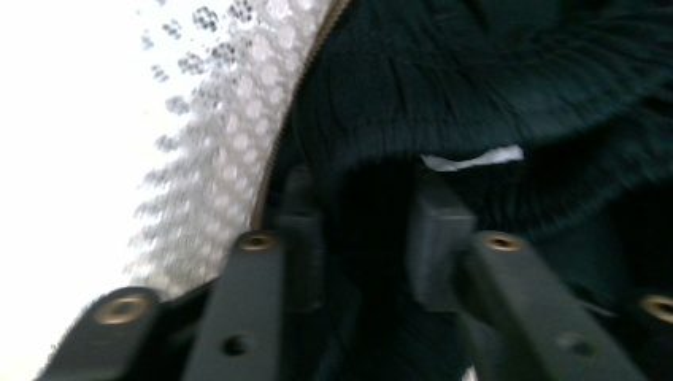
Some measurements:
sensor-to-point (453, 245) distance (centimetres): 7.5
